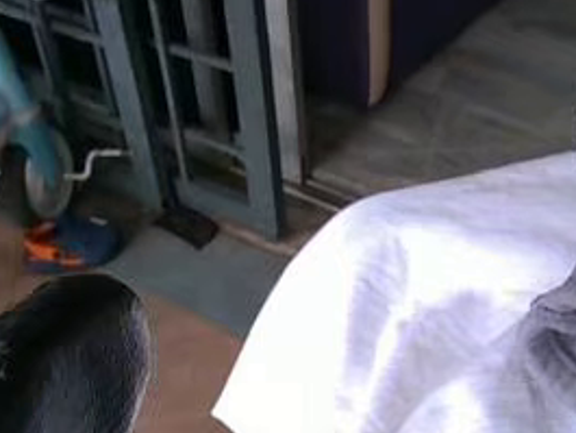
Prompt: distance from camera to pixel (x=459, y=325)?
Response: About 0.30 m

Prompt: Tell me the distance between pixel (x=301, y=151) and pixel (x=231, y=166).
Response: About 0.11 m

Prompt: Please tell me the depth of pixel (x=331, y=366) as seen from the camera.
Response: About 0.32 m

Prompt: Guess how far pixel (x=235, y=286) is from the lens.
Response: About 1.23 m

